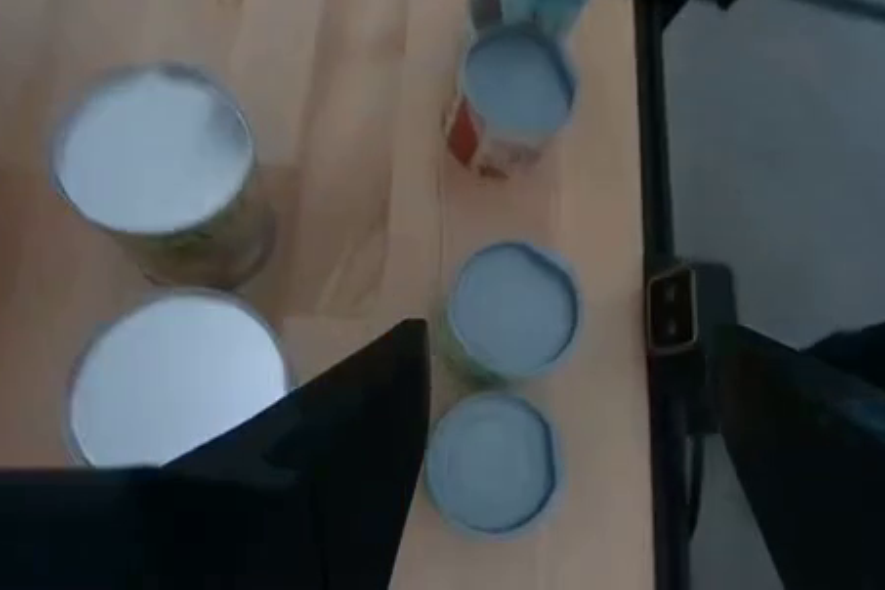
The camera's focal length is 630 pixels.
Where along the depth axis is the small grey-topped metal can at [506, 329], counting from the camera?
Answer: Relative to the camera, the small grey-topped metal can at [506, 329] sits at a depth of 11.3 in.
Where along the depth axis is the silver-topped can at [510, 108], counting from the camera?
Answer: Relative to the camera, the silver-topped can at [510, 108] sits at a depth of 12.6 in.
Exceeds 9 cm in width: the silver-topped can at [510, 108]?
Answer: no
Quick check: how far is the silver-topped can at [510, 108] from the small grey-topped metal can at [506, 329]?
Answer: distance from the silver-topped can at [510, 108] to the small grey-topped metal can at [506, 329] is roughly 4.4 in
